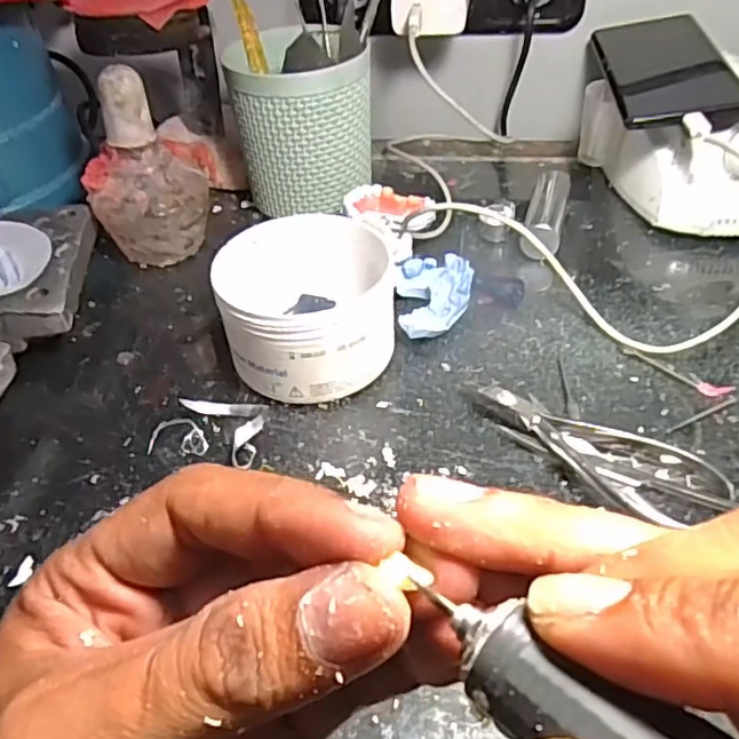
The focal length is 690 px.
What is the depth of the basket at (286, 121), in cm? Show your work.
Opposite edges: (298, 24), (298, 214)
Actual span ~ 13.3 cm
Apparent span = 214 - 24 = 190 px
Distance = focal length * actual span / apparent span = 690 * 13.3 / 190 = 48.3 cm
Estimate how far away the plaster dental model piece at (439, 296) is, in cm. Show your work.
Opposite edges: (431, 257), (431, 338)
Actual span ~ 4.7 cm
Apparent span = 338 - 257 = 81 px
Distance = focal length * actual span / apparent span = 690 * 4.7 / 81 = 40.0 cm
